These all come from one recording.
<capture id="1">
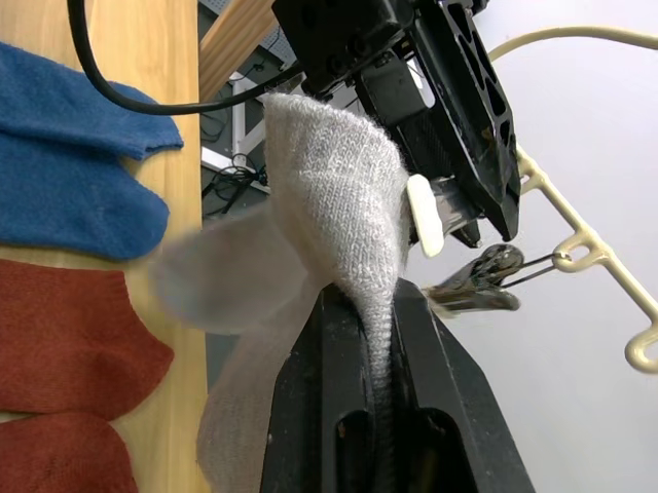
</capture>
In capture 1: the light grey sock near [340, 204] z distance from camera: 3 inches.
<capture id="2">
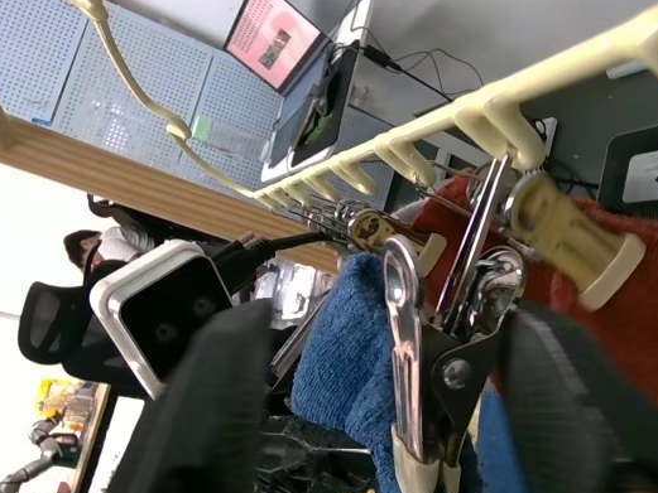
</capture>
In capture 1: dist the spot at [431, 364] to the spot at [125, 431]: 11 inches.
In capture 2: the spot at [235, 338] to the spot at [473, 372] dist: 2 inches.
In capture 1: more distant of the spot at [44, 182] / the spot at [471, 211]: The spot at [44, 182].
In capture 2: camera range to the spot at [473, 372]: 4 inches.
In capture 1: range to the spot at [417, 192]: 4 inches.
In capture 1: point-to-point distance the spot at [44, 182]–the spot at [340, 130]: 11 inches.
